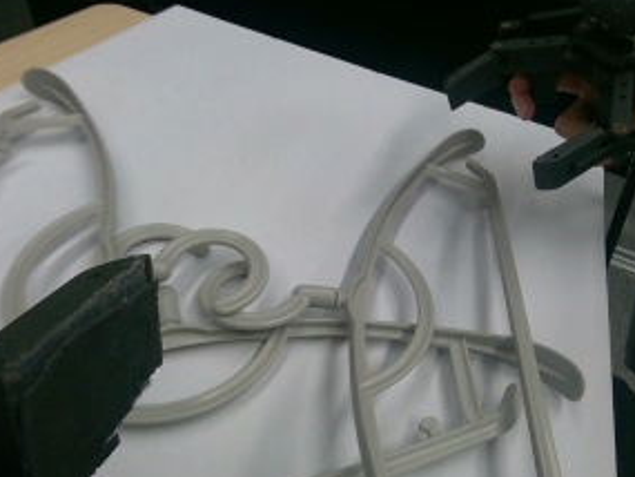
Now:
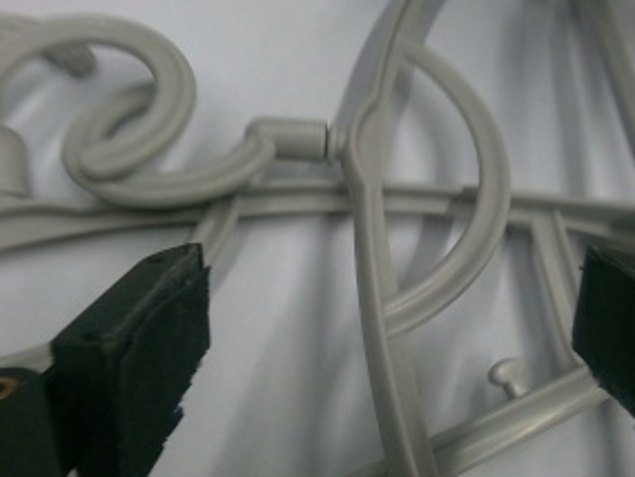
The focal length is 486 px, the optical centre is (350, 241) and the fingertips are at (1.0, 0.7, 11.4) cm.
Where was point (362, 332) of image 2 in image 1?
[351, 399]
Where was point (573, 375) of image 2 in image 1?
[468, 426]
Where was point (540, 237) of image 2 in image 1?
[453, 353]
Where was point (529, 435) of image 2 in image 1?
[441, 456]
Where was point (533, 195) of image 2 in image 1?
[450, 329]
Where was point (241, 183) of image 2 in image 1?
[290, 319]
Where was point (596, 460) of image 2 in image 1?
out of view
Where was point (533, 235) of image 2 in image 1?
[450, 352]
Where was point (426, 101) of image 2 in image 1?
[394, 275]
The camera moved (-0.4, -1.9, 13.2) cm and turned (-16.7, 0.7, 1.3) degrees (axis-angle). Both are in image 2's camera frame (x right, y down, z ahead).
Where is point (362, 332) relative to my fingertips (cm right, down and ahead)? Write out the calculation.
Match in image 1: (351, 399)
Lens distortion: small
Corrected for the turn = (351, 399) rotated by (16.7, -0.7, -1.3) degrees = (347, 252)
Parallax in y = 252 − 332 = -80 px
Pixels from centre = 252 − 241 = 11 px
Depth = (focal length × move down − pixels from centre × move ahead) ÷ parallax = (486 × (-1.9) − 11 × 13.2) ÷ (-80) = (-923.4 − 145.2) ÷ (-80) = -1068.6 ÷ (-80) = 13.4 cm
Right of the camera = (x − centre x) × depth ÷ focal length = (362 − 350) × 13.4 ÷ 486 = 0.3 cm
Down from the camera = (y − centre y) × depth ÷ focal length = (332 − 241) × 13.4 ÷ 486 = 2.5 cm
Offset = (right, down, depth) − fingertips = (0.3, 2.5, 13.4) − (1.0, 0.7, 11.4) = (-0.7, 1.8, 2.0) cm
Would closing now pinch that exact spot? no
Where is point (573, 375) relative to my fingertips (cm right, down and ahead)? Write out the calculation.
Match in image 1: (468, 426)
Lens distortion: small
Corrected for the turn = (468, 426) rotated by (16.7, -0.7, -1.3) degrees = (457, 273)
Parallax in x = 457 − 573 = -116 px
Pixels from centre = 457 − 350 = 107 px
Depth = (focal length × move right − pixels from centre × move ahead) ÷ parallax = (486 × (-0.4) − 107 × 13.2) ÷ (-116) = (-194.4 − 1412.4) ÷ (-116) = -1606.8 ÷ (-116) = 13.9 cm
Right of the camera = (x − centre x) × depth ÷ focal length = (573 − 350) × 13.9 ÷ 486 = 6.4 cm
Down from the camera = (y − centre y) × depth ÷ focal length = (375 − 241) × 13.9 ÷ 486 = 3.8 cm
Offset = (right, down, depth) − fingertips = (6.4, 3.8, 13.9) − (1.0, 0.7, 11.4) = (5.4, 3.1, 2.5) cm
Would closing now pinch that exact spot? no
